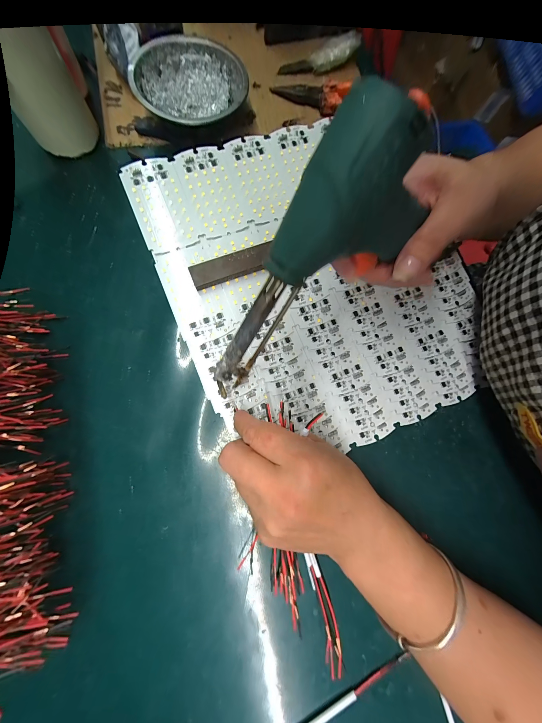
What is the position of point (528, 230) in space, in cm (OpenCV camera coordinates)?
(20.8, -10.6, 19.8)

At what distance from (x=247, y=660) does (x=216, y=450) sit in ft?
0.523

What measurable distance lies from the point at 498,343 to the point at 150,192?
33.9 cm

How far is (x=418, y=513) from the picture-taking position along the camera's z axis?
8.95 inches

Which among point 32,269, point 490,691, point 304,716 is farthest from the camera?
point 32,269

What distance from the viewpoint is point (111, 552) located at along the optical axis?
0.657ft

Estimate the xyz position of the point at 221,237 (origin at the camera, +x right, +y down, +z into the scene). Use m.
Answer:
(-0.048, -0.118, 0.234)

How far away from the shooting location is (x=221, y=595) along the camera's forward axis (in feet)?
0.665

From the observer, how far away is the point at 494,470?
238mm

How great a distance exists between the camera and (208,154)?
9.31 inches

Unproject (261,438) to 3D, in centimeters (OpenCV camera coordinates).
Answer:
(-0.6, 5.2, 16.5)

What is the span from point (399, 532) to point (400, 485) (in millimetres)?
73

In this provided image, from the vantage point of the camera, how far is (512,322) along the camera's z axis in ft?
0.642

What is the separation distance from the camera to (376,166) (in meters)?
0.106

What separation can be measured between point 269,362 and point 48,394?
0.668ft

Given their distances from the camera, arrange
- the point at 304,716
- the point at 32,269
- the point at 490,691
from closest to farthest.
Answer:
the point at 490,691 → the point at 304,716 → the point at 32,269

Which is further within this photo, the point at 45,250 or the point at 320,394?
the point at 45,250

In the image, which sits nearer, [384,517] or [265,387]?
[384,517]

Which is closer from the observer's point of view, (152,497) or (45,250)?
(152,497)

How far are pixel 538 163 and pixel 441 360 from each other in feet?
0.588

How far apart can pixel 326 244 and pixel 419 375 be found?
186mm

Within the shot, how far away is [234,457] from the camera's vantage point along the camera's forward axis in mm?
159

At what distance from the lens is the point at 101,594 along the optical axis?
19.2cm
